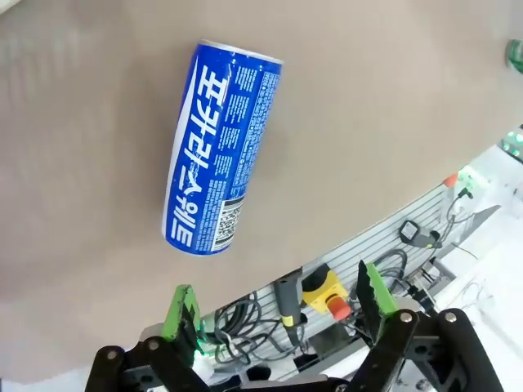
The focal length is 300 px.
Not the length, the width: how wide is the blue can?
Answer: 51 millimeters
